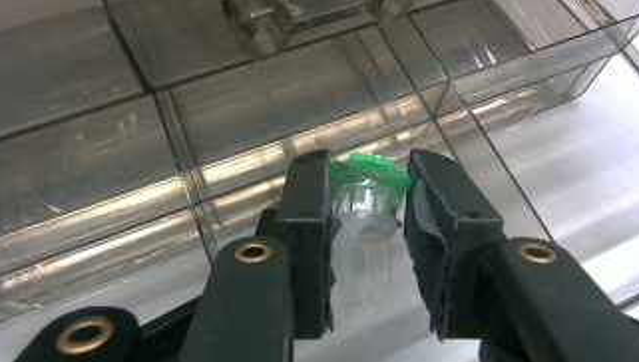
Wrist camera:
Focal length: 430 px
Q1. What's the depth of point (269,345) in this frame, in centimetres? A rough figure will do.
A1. I'd say 5 centimeters.

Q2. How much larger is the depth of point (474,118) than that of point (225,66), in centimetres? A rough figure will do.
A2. Close to 7 centimeters.

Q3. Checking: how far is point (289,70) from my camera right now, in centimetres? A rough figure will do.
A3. Roughly 19 centimeters.

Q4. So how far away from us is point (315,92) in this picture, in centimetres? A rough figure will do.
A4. Roughly 18 centimeters from the viewpoint.

